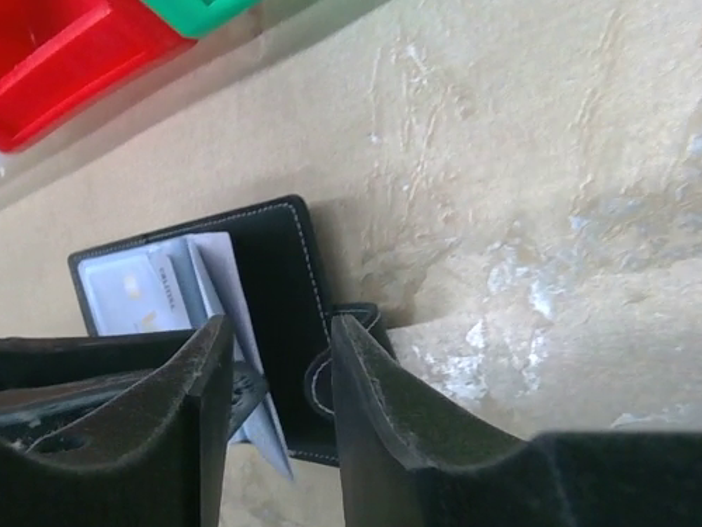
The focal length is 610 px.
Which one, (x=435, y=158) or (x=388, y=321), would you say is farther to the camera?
(x=388, y=321)

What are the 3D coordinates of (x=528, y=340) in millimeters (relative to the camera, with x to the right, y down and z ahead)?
(57, 25, 203)

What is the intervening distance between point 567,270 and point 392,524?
142 mm

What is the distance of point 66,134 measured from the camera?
28.1cm

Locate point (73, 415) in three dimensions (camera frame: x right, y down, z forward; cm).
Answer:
(-7.0, 3.8, 14.7)

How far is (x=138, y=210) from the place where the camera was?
27.2cm

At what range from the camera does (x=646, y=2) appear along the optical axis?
165 millimetres

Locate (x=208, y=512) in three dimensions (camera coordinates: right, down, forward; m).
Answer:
(-0.024, 0.041, 0.099)

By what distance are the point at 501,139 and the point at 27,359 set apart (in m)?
0.16

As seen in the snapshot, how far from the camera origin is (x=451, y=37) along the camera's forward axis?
0.19 m

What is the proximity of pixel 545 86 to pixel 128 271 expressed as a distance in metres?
0.18

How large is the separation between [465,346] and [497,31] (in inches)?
3.99

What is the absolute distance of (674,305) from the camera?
181 millimetres

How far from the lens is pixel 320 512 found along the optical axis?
0.883 feet

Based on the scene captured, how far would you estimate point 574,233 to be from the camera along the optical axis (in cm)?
18.8

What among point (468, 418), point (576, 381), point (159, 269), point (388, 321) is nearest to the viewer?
point (468, 418)

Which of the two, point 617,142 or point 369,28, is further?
point 369,28

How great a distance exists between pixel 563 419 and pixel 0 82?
0.785 ft

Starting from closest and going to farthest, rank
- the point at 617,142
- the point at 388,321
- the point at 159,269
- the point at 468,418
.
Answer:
the point at 468,418 → the point at 617,142 → the point at 388,321 → the point at 159,269

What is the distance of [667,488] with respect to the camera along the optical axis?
0.03 meters

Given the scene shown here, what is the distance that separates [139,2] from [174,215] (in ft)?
0.33

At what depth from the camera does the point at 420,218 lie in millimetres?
209

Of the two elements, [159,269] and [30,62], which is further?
[159,269]
